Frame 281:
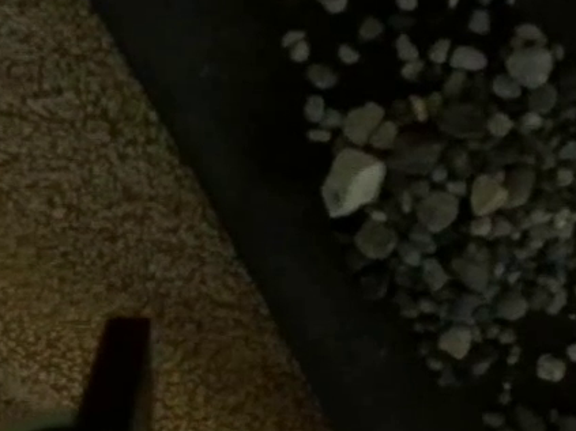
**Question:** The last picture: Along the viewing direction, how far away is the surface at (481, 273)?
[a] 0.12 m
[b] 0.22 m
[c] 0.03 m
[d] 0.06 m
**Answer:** [b] 0.22 m

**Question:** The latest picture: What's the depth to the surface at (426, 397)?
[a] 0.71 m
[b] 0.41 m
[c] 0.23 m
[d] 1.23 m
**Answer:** [c] 0.23 m

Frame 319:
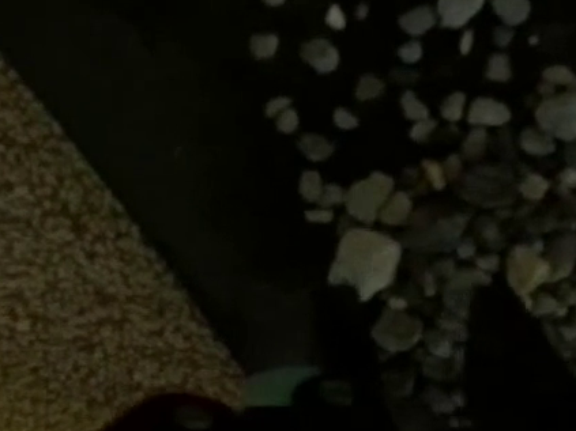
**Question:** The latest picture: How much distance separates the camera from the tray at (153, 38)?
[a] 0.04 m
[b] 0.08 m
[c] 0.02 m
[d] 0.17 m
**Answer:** [d] 0.17 m

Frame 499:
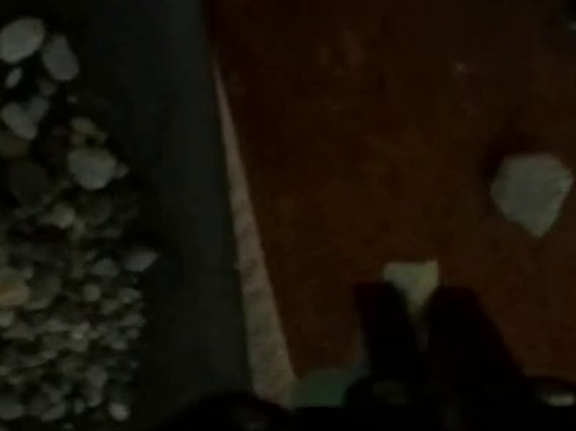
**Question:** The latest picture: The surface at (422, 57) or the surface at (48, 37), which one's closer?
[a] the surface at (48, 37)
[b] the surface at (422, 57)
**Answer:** [a] the surface at (48, 37)

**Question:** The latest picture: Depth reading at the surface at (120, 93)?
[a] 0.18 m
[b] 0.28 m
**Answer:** [a] 0.18 m

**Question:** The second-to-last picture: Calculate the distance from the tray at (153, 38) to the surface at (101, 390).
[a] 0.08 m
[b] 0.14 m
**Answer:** [a] 0.08 m

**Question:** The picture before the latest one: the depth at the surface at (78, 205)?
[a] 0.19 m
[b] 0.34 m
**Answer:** [a] 0.19 m

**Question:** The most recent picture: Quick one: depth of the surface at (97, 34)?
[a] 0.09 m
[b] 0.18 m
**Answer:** [b] 0.18 m

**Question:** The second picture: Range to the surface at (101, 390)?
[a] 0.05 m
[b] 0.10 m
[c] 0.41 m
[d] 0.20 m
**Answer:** [d] 0.20 m

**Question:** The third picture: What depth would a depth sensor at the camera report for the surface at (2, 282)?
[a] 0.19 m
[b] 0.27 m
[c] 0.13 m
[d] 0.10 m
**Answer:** [a] 0.19 m

